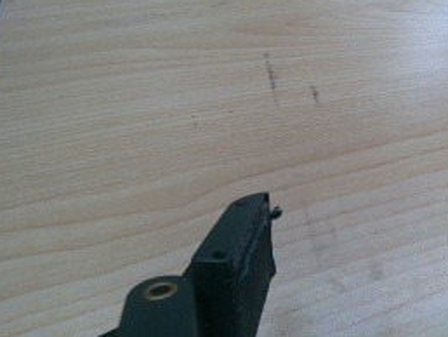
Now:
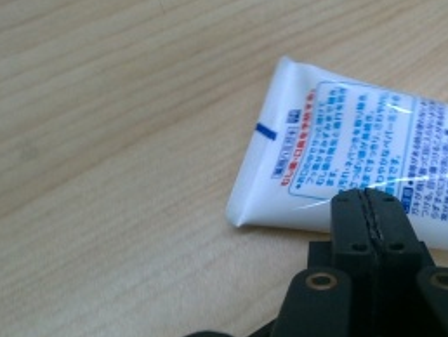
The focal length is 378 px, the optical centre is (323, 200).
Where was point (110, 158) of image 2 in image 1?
[439, 295]
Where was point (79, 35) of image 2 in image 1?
[413, 183]
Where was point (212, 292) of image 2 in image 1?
out of view
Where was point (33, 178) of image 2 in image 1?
[380, 296]
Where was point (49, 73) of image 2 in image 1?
[392, 210]
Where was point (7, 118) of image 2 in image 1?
[361, 241]
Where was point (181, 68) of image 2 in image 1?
out of view
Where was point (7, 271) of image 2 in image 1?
out of view
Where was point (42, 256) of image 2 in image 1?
out of view
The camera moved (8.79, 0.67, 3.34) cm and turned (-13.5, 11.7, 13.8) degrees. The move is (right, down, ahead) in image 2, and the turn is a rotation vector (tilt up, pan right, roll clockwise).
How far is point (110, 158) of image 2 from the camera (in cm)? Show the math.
Same point in image 1: (439, 295)
Lens distortion: small
Without the rotation = (439, 295) rotated by (13.5, -11.7, -13.8) degrees = (365, 183)
Disparity in x = 365 − 110 = 255 px
Pixels from centre = 365 − 323 = 42 px
Depth = (focal length × move right − pixels from centre × move ahead) / disparity = (378 × 8.79 − 42 × 3.34) / 255 = (3322.62 − 140.28) / 255 = 3182.34 / 255 = 12.5 cm
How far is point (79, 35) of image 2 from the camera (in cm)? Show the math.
Same point in image 1: (413, 183)
Lens distortion: small
Without the rotation = (413, 183) rotated by (13.5, -11.7, -13.8) degrees = (319, 81)
Disparity in x = 319 − 79 = 240 px
Pixels from centre = 319 − 323 = -4 px
Depth = (focal length × move right − pixels from centre × move ahead) / disparity = (378 × 8.79 − (-4) × 3.34) / 240 = (3322.62 − (-13.36)) / 240 = 3335.98 / 240 = 13.9 cm
